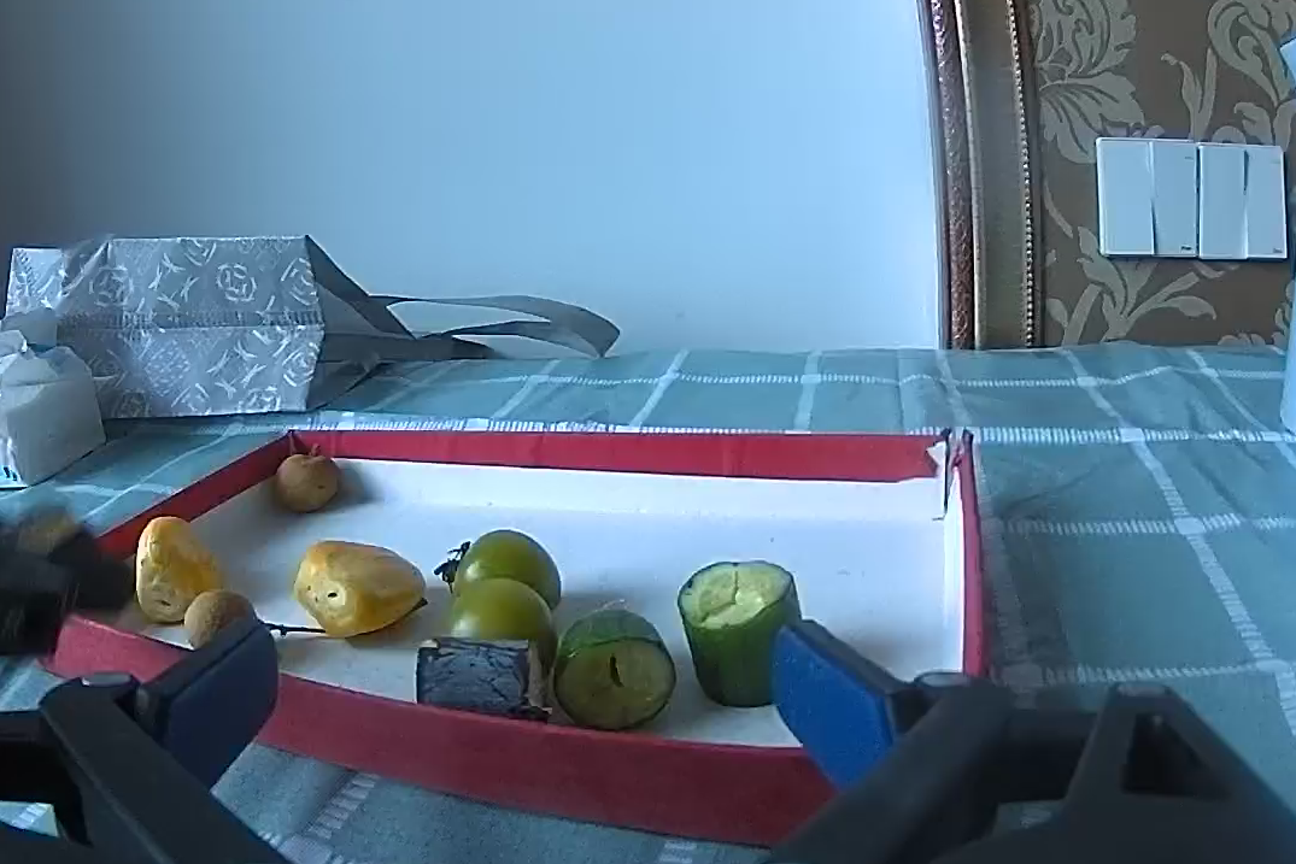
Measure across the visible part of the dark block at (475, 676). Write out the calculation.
True span ≈ 3.0 cm
Opposite edges: (416, 670), (530, 682)
Span in pixels = √((530 - 416)² + (682 - 670)²) = 115 px
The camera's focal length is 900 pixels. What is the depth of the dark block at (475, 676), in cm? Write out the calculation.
Distance from the camera = focal length × true span / span in pixels = 900 × 3.0 / 115 = 23.5 cm
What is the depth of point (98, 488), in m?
0.49
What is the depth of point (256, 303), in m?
0.58
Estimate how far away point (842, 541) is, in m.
0.32
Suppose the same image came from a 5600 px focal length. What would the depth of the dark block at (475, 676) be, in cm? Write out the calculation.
Distance from the camera = focal length × true span / span in pixels = 5600 × 3.0 / 115 = 146.1 cm
